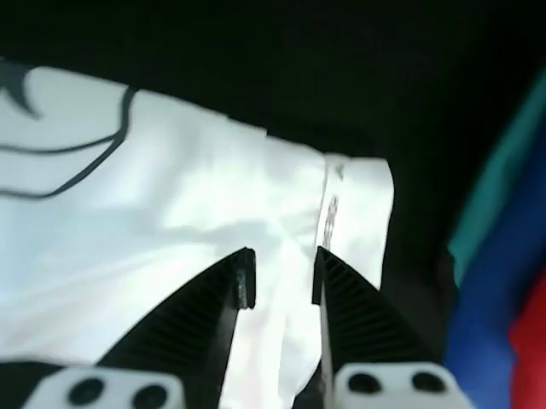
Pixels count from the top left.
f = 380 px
The estimated depth of the point at 50,323 from the camera is 18.3 cm.
Measured point to point, the point at 365,296 and the point at 499,282 are 7.4 cm apart.
The straight-line distance between the point at 328,216 and the point at 294,167 is 2.8 cm.
The point at 365,296 lies at roughly 10.6 cm from the camera.
The range from the camera to the point at 461,226 is 18.0 cm.
Comparing how far the point at 499,282 and the point at 294,167 are from the camera, the nearer is the point at 499,282.
